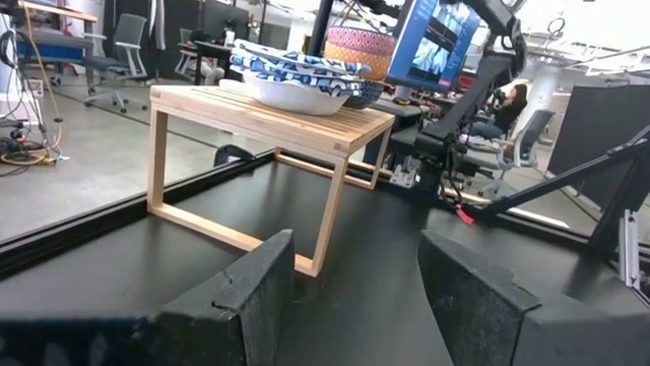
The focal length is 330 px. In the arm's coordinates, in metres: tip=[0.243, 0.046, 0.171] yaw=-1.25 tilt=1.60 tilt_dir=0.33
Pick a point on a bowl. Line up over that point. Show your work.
Bowl: pixel (291, 97)
Spot straight below the gripper: below the picture
Gap right in the picture ≈ -0.061 m
Gap up in the picture ≈ 0.310 m
Picture right, in the arm's axes = (cos(yaw), sin(yaw)) = (cos(-1.25), sin(-1.25)) = (0.315, -0.949)
Picture up, in the arm's axes = (-sin(yaw), cos(yaw)) = (0.949, 0.315)
Move = gap right * picture right + gap up * picture up = -0.061 * (0.315, -0.949) + 0.310 * (0.949, 0.315) = (0.275, 0.156) m
New position = tip + move = (0.243, 0.046) + (0.275, 0.156) = (0.518, 0.202) m
Distance to move = sqrt(0.275^2 + 0.156^2) = 0.316 m
Already lined up (within 0.02 m)? 0.316 >= 0.02, so no
